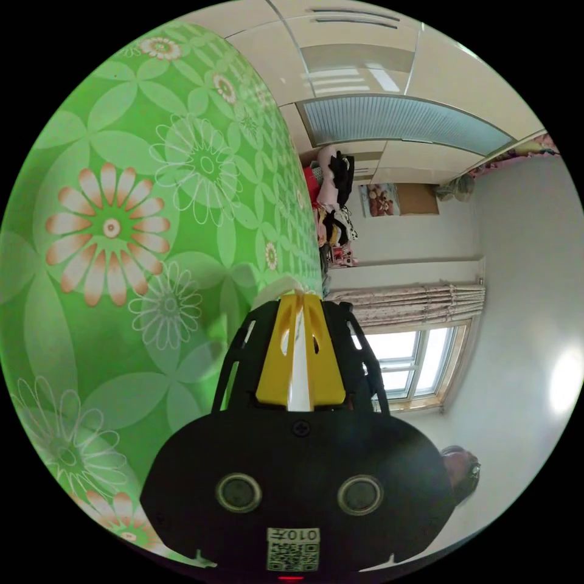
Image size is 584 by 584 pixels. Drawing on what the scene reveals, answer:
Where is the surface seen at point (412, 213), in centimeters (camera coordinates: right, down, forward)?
(152.6, -106.9, 171.8)

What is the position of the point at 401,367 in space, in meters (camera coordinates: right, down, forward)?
(1.844, 1.203, 2.447)

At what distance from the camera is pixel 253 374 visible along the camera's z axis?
70 mm

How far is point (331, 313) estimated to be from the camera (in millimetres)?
103

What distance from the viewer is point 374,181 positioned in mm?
1488

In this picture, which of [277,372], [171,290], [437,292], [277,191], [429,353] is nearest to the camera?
[277,372]

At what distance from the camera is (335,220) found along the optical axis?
1.582 meters

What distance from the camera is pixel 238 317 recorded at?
0.183 meters

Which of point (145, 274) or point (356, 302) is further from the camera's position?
point (356, 302)

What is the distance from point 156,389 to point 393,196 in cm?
251.3

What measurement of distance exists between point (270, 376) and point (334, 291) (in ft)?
7.037

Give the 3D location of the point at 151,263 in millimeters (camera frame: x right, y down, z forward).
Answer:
(-93, -22, 87)

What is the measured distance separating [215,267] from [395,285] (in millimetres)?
2240

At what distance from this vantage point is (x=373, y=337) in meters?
2.572

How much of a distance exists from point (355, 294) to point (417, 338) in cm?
150.3

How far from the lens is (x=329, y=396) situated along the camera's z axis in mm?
61

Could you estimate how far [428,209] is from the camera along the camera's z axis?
1.620 m

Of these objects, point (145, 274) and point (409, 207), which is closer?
point (145, 274)

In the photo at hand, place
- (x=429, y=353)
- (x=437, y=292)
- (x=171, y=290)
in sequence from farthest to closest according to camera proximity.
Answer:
(x=429, y=353) > (x=437, y=292) > (x=171, y=290)

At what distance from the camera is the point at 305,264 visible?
53.4cm

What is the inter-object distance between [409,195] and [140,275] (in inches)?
100.86

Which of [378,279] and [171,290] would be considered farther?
[378,279]

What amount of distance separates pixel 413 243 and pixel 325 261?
123.9 centimetres
